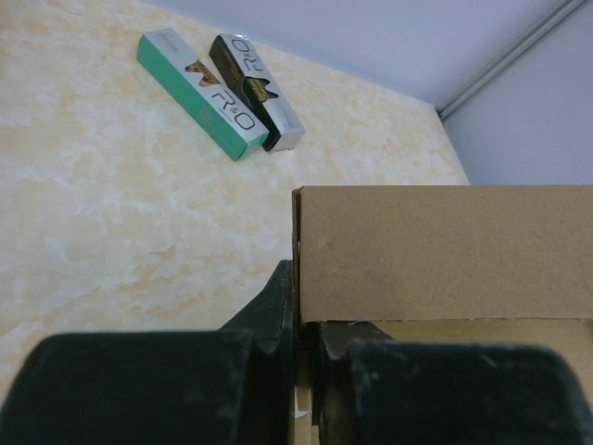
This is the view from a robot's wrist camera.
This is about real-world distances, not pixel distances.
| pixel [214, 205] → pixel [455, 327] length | 324 mm |
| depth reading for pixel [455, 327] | 156 mm |
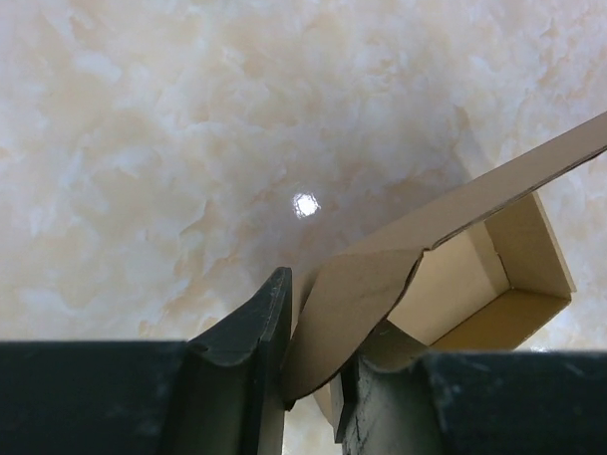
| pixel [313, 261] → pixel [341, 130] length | 93 mm |
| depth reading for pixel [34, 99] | 213 mm |
